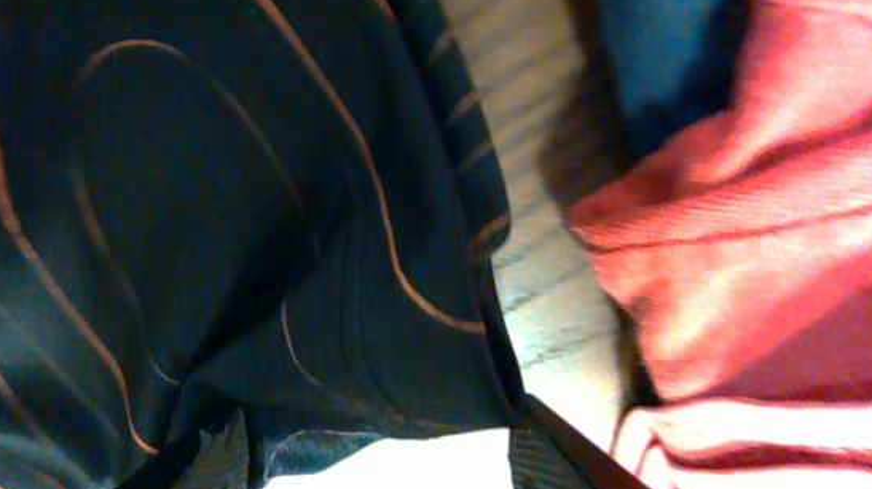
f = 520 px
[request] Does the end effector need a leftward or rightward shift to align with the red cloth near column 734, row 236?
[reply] Pretty sure it's right.
